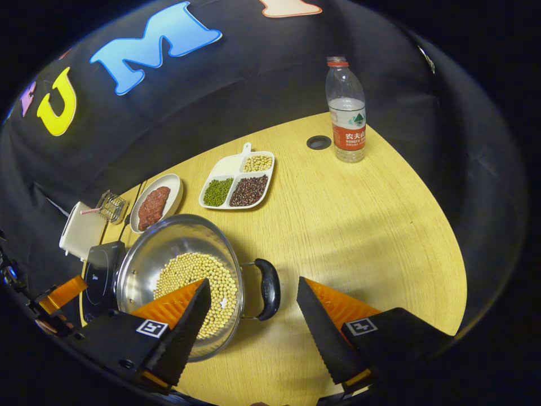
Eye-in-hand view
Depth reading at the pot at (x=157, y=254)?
The depth at the pot at (x=157, y=254) is 28.5 centimetres.
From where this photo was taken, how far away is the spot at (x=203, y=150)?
Along the camera's viewing axis, the spot at (x=203, y=150) is 53.6 centimetres out.
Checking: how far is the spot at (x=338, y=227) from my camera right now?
Measured from the camera, the spot at (x=338, y=227) is 24.4 centimetres away.
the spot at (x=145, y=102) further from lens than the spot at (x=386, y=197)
yes
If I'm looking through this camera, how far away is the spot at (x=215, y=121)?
The distance from the camera to the spot at (x=215, y=121) comes out to 46.0 centimetres.
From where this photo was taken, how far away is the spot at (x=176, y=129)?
Measured from the camera, the spot at (x=176, y=129) is 46.0 centimetres away.
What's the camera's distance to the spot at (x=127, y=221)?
The distance between the lens and the spot at (x=127, y=221) is 41.7 centimetres.
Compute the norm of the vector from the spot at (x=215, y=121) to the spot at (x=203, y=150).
A straight line from the spot at (x=215, y=121) to the spot at (x=203, y=150) would be 12.3 centimetres long.
